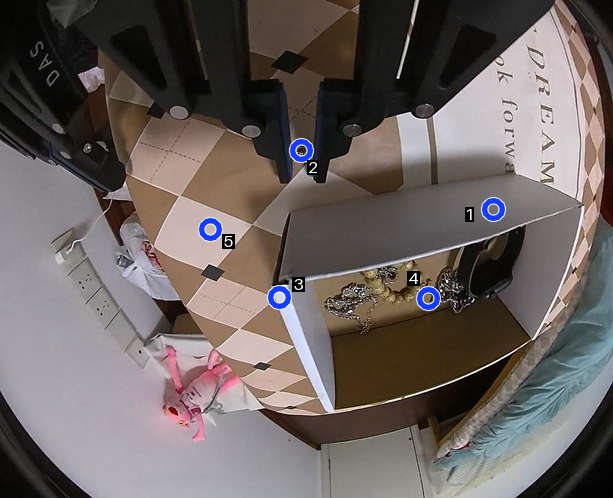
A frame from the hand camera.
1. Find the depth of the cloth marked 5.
0.145 m
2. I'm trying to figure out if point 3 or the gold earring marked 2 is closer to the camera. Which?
Point 3
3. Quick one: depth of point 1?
0.083 m
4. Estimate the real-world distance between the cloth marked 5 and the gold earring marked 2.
0.077 m
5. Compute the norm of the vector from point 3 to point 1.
0.102 m
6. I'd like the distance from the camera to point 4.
0.171 m
